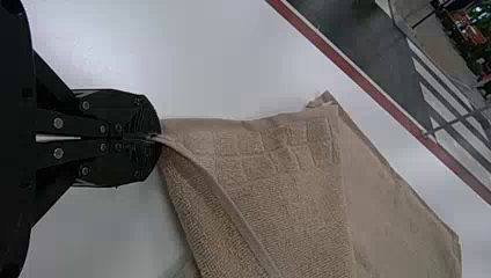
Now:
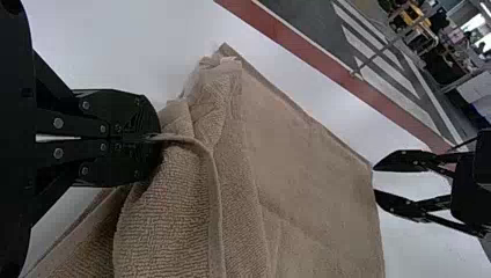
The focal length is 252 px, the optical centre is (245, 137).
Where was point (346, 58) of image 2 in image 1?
[421, 117]
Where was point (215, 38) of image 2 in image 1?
[320, 84]
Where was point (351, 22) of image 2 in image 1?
[432, 81]
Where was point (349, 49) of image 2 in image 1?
[425, 108]
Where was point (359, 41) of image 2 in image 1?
[439, 102]
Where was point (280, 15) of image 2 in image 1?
[356, 63]
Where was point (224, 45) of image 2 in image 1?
[326, 93]
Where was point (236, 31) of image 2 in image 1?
[337, 80]
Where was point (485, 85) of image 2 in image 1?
out of view
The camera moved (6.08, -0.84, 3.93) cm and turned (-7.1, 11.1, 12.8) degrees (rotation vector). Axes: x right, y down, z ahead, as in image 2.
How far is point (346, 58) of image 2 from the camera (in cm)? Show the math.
Match in image 1: (421, 117)
Lens distortion: small
Corrected for the turn = (421, 117) rotated by (7.1, -11.1, -12.8) degrees = (349, 58)
Shift in x = 349 - 346 = 3 px, too small to triangulate
Depth ≈ 351.4 cm
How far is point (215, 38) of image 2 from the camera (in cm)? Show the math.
Match in image 1: (320, 84)
Lens distortion: small
Corrected for the turn = (320, 84) rotated by (7.1, -11.1, -12.8) degrees = (254, 43)
Shift in x = 254 - 215 = 39 px
Pixels from centre = 254 - 245 = 9 px
Depth = (focal length × move right - pixels from centre × move ahead) / shift = (252 × 6.08 - 9 × 3.93) / 39 = (1532.16 - 35.37) / 39 = 1496.79 / 39 = 38.4 cm
